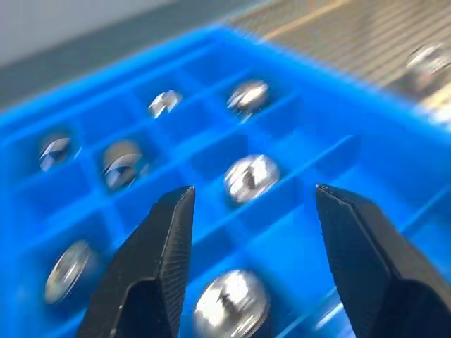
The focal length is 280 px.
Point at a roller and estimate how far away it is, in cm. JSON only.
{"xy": [233, 301], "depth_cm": 12.5}
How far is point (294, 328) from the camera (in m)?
0.109
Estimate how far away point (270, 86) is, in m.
0.225
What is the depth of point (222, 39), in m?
0.260
